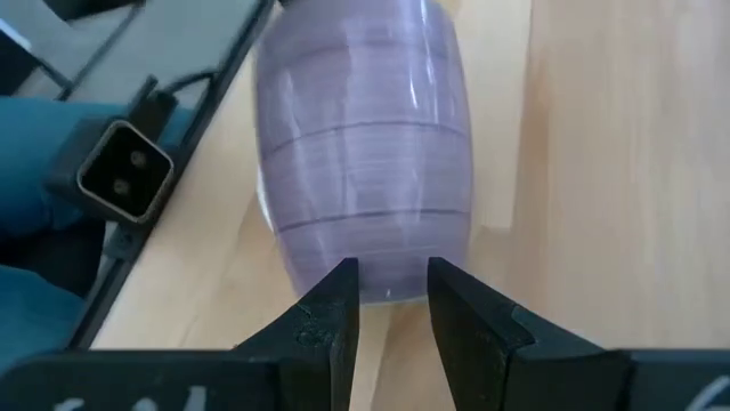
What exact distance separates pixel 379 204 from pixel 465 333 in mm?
47

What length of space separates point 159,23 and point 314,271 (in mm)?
2338

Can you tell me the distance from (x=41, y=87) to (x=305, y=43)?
8.375 feet

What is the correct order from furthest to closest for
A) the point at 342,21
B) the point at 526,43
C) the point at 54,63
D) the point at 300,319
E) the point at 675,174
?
the point at 54,63
the point at 526,43
the point at 675,174
the point at 342,21
the point at 300,319

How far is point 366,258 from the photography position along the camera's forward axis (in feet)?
0.372

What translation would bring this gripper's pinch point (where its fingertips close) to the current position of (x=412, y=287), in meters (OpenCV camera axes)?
(0.006, 0.006, 0.008)

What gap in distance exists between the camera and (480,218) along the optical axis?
0.177 m

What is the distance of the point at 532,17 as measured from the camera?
0.232 meters

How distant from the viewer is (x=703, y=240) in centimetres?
15.1

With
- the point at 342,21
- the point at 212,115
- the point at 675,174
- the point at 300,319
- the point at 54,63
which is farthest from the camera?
the point at 54,63

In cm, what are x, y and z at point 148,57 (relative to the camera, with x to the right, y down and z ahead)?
(-103.0, -74.5, 181.2)

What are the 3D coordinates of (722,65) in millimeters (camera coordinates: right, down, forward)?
(184, -73, 187)

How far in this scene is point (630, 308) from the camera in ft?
0.475

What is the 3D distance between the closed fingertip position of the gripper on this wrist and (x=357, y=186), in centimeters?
2.8

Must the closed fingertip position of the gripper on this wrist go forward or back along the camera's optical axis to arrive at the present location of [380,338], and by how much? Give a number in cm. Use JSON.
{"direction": "forward", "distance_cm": 5.1}

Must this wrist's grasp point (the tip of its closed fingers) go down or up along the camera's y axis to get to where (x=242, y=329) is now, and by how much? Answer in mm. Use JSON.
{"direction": "down", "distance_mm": 38}

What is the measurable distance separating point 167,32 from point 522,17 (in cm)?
212.5

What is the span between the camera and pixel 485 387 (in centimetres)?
6.9

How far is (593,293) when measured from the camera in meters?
0.150

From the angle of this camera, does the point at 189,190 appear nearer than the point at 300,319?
No

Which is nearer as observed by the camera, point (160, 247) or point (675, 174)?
point (675, 174)

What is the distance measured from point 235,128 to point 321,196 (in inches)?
6.08

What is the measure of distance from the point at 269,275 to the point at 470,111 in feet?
0.459

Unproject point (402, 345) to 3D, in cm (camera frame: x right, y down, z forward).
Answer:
(1.8, 5.7, 15.7)

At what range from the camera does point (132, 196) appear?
0.661ft

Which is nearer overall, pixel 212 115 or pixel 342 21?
pixel 342 21

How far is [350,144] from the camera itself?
0.112m
